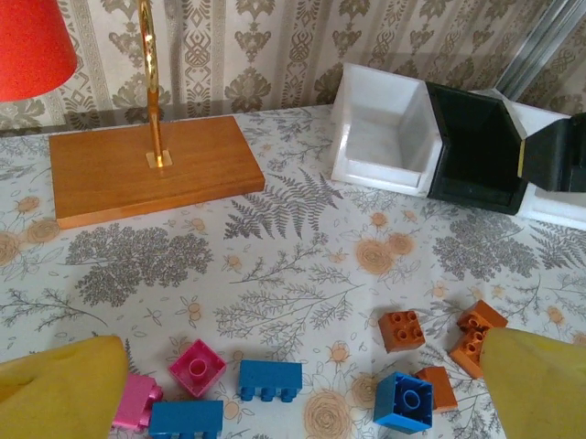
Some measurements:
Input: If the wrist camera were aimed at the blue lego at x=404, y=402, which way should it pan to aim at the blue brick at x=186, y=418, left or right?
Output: Left.
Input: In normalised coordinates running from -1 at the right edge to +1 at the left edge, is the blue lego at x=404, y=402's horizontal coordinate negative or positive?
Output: Negative.
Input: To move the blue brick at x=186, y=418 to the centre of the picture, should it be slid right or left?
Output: Right.
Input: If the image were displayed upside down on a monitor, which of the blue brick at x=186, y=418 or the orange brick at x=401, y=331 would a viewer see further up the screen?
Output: The blue brick.
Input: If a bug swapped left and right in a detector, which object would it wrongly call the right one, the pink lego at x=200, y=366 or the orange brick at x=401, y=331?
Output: The pink lego.
